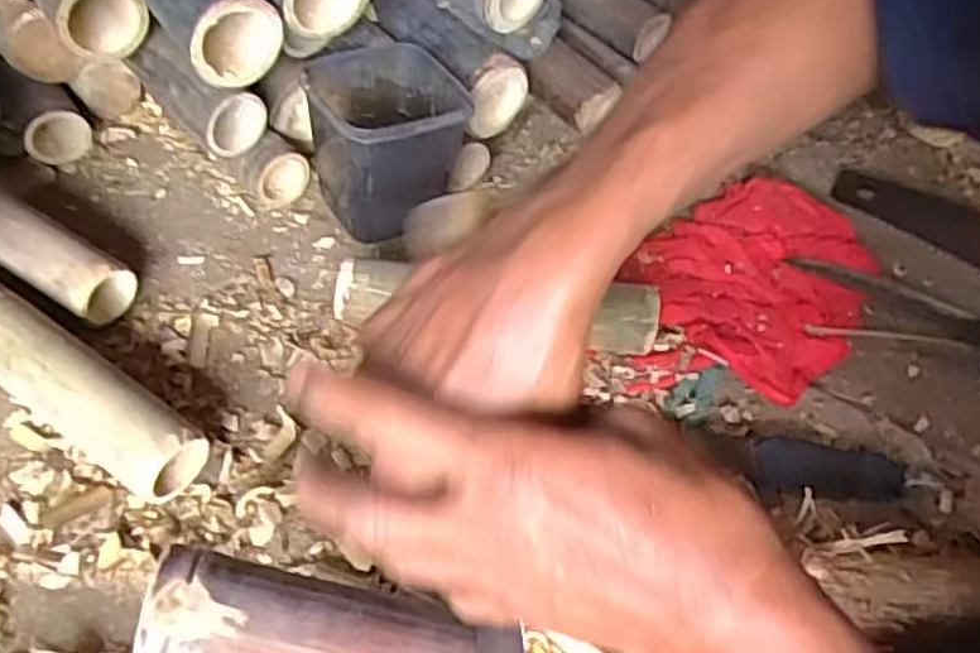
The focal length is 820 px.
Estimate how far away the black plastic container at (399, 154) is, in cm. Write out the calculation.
Edge pixels: (388, 42), (388, 240)
Real size: about 16.9 cm
Apparent size = 240 - 42 = 198 px
Distance = focal length * real size / apparent size = 820 * 16.9 / 198 = 70.0 cm
